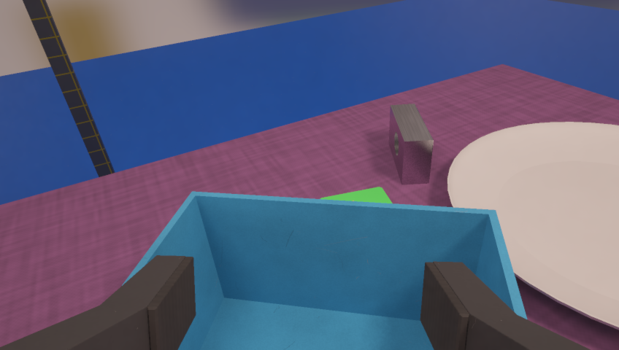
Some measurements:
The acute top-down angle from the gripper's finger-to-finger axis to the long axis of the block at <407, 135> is 90°.
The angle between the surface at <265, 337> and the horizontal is 0°.
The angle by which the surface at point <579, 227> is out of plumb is 90°.
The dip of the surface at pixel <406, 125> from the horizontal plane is 0°.
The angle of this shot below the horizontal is 33°.
